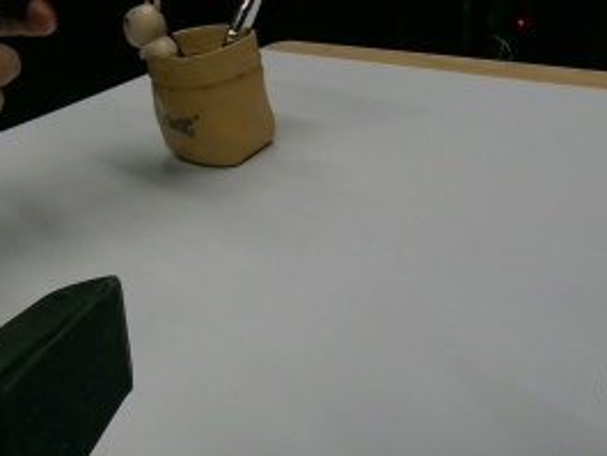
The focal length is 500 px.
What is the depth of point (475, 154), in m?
0.313
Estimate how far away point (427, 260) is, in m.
0.239
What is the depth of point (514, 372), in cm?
18.1
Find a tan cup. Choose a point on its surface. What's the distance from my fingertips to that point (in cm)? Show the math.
Where the fingertips would meet: pixel (363, 303), depth ≈ 11.2 cm
Tan cup: pixel (216, 120), depth ≈ 32.7 cm
Ahead = object depth - fingertip depth = 32.7 - 11.2 = 21.5 cm
Right of the fingertips ≈ -8.0 cm
Down from the fingertips ≈ -10.8 cm
Straight-line distance = sqrt(ahead^2 + right^2 + down^2) = sqrt(21.5^2 + (-8.0)^2 + (-10.8)^2) = 25.4 cm
